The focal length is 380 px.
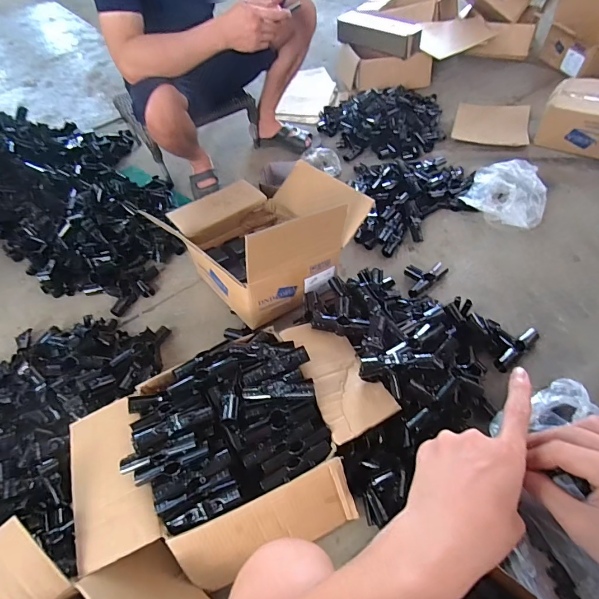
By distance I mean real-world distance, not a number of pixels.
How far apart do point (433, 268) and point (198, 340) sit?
0.68 m

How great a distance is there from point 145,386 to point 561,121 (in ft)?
5.40

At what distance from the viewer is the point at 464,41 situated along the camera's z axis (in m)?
1.90

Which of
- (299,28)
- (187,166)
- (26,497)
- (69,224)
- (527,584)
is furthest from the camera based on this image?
(187,166)

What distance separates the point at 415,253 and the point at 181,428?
2.651 feet

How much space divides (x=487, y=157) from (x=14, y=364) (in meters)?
1.64

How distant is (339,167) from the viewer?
1423 millimetres

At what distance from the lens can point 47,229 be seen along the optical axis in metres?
1.18

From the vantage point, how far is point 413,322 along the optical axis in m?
0.81

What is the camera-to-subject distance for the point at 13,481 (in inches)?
28.45

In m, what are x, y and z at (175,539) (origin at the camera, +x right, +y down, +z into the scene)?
(-0.196, 0.381, 0.595)

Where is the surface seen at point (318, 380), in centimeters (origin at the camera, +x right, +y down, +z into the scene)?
(3.8, 16.1, 74.4)

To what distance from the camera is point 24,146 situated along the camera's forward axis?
1328 millimetres

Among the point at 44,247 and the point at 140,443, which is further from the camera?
the point at 44,247

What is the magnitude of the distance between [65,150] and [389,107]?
127.2 centimetres

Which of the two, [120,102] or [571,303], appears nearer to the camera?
[571,303]

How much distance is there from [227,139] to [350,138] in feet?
1.73

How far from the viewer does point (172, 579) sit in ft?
2.02

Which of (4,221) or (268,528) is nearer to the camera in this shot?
(268,528)

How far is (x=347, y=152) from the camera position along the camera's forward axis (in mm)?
1487

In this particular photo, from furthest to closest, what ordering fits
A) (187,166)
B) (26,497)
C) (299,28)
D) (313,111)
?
1. (313,111)
2. (187,166)
3. (299,28)
4. (26,497)

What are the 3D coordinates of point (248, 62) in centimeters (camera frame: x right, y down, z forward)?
(-17.7, -82.1, 130.1)

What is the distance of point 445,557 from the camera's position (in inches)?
9.60
